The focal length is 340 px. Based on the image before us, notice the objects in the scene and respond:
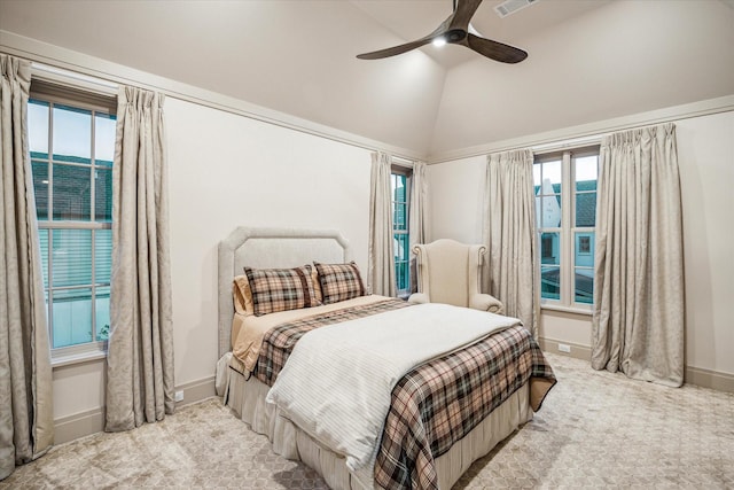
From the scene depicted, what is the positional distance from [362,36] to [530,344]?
2970mm

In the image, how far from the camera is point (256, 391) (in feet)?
7.82

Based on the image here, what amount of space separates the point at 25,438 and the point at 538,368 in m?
3.26

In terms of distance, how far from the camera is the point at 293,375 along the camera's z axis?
75.0 inches

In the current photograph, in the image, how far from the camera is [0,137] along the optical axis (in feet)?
6.33

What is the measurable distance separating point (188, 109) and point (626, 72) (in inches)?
155

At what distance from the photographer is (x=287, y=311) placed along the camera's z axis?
9.25ft

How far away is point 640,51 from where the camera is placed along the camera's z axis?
2.99 meters

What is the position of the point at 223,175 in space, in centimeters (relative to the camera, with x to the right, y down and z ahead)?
(-126, -61, 296)

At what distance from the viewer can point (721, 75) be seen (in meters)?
2.89

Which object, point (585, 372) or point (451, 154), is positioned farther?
point (451, 154)

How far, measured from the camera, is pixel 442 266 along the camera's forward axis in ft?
13.9

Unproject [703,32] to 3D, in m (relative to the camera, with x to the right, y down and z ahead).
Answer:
(2.72, -1.72, 2.74)

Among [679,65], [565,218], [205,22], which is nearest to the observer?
[205,22]

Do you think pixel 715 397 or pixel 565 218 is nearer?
pixel 715 397

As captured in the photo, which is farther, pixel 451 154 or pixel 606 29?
pixel 451 154

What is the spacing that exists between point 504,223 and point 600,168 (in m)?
1.13

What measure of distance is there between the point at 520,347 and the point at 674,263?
201 centimetres

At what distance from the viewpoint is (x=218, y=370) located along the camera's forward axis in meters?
2.84

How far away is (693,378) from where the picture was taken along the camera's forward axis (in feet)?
10.2

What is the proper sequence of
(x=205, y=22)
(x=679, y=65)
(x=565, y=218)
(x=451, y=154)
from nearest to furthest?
(x=205, y=22) < (x=679, y=65) < (x=565, y=218) < (x=451, y=154)

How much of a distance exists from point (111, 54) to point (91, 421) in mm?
2517

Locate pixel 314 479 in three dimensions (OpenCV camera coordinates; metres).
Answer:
(-0.29, 1.32, 1.90)
